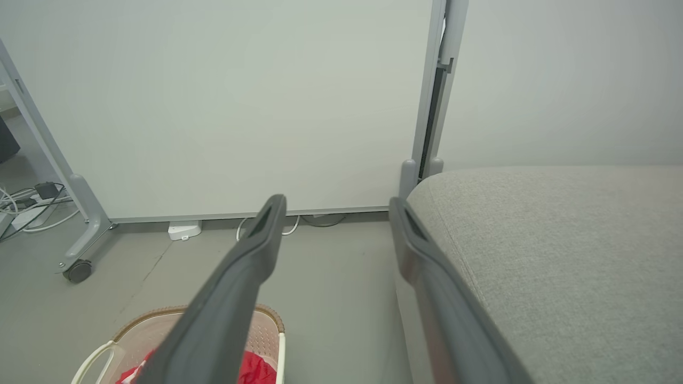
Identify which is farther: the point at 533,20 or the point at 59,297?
the point at 59,297

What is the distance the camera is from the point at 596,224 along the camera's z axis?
301 millimetres

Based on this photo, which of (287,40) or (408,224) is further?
(287,40)

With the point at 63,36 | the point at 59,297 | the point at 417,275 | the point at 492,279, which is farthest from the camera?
the point at 59,297

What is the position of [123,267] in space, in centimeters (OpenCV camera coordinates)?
(-62.2, 22.5, 72.3)

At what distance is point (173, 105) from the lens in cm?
61.3

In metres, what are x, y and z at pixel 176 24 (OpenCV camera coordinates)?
(-0.339, -0.343, 0.524)

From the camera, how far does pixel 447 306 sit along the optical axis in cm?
6.2

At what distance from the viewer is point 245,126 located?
651mm

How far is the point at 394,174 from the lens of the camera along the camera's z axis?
754 mm

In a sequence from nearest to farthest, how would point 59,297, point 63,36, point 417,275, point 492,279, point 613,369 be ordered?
point 417,275 < point 613,369 < point 492,279 < point 63,36 < point 59,297

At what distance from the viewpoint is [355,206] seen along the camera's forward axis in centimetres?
81.0

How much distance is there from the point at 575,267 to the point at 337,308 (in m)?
0.483

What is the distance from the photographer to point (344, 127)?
667 millimetres

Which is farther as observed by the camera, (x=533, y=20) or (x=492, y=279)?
(x=533, y=20)

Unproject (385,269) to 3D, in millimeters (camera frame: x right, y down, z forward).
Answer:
(125, 218, 710)

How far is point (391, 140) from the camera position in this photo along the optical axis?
0.694 m

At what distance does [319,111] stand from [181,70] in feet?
1.057

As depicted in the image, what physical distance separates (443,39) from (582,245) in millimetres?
501

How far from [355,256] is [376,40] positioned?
21.81 inches

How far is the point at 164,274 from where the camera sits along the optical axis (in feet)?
2.312

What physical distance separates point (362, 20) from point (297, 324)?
68.0 cm

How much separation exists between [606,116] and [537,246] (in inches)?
26.99
